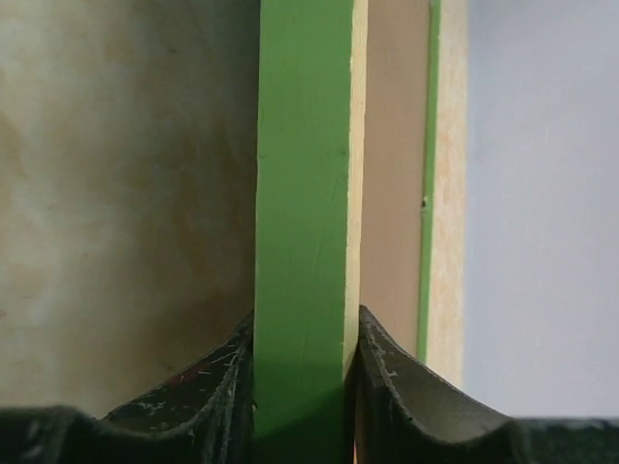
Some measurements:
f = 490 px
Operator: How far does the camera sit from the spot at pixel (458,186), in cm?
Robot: roughly 56.0 cm
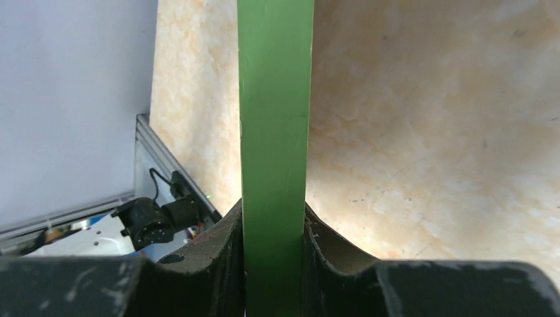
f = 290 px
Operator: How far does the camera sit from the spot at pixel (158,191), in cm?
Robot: roughly 74.6 cm
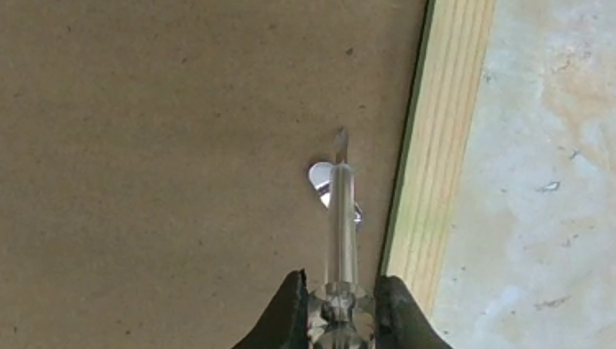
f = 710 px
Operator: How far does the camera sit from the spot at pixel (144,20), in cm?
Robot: roughly 18.6 cm
